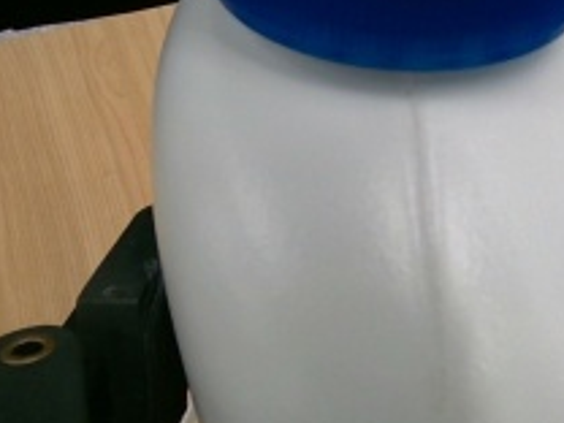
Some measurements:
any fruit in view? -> No
Is the separation between point (77, 291) and the camera under 50 cm? Reply YES or NO. -> YES
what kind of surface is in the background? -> Light wood-grain surface
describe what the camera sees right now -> A white plastic container with a blue lid fills most of the view, very close to the camera. A dark gripper-like part with a brass-colored ring sits at the lower left. Behind it is a light wood-grain surface, with a dark area at the top left corner.
For this image, determine the depth of point (174, 272). I need it in cm. Just the number. -> 6.7
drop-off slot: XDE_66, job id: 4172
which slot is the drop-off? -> XDE_66
If I'm looking through this camera, how far away is the bottle near (405, 256)? I need it in cm. Just the number. -> 5.7
